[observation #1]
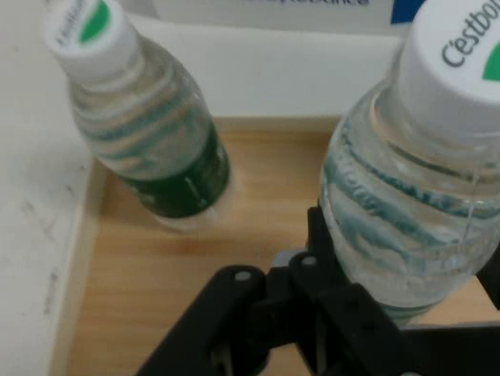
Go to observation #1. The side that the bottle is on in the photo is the left.
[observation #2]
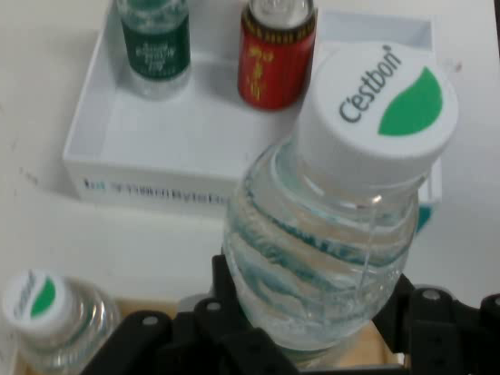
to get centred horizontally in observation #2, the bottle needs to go right.
